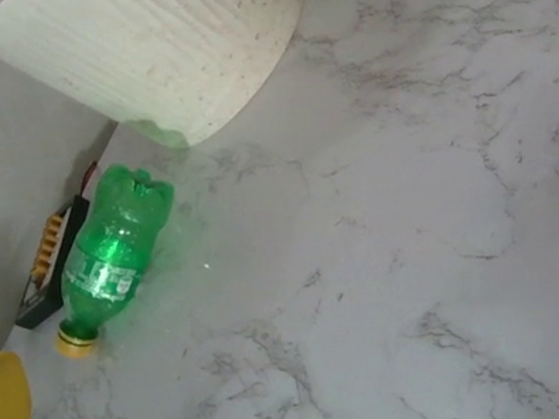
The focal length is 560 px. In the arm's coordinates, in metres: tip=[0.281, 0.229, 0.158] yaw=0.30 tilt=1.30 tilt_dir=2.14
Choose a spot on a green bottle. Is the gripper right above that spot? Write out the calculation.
Green bottle: at (108, 261)
Going straight down, the gripper lands: below the image
Error right in the image ≈ -0.294 m
Error up in the image ≈ 0.205 m
Image right, in the arm's axes = (cos(yaw), sin(yaw)) = (cos(0.30), sin(0.30)) = (0.955, 0.296)
Image up, in the arm's axes = (-sin(yaw), cos(yaw)) = (-0.296, 0.955)
Move = error right × image right + error up × image up = -0.294 × (0.955, 0.296) + 0.205 × (-0.296, 0.955) = (-0.341, 0.109) m
Target = tip + move = (0.281, 0.229) + (-0.341, 0.109) = (-0.060, 0.338) m
Length of the move = √((-0.341)² + 0.109²) = 0.358 m
Lined up (within 0.02 m)? 0.358 ≥ 0.02, so no
